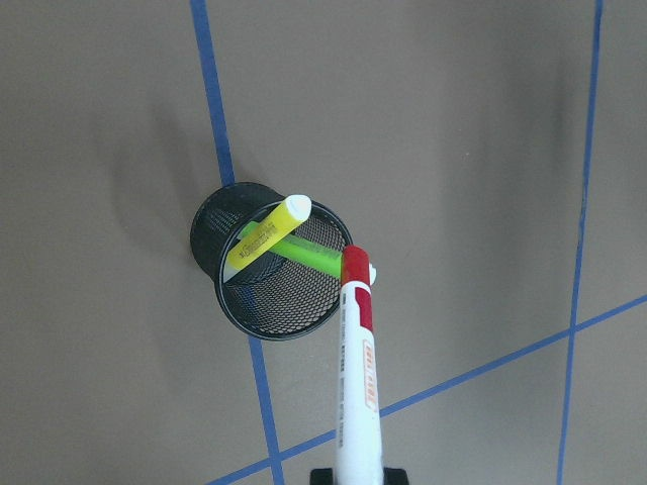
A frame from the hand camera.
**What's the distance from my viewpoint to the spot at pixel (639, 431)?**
The depth is 28.4 in.

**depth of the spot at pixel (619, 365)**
The spot at pixel (619, 365) sits about 25.4 in away.

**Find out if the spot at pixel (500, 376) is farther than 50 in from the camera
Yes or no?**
no

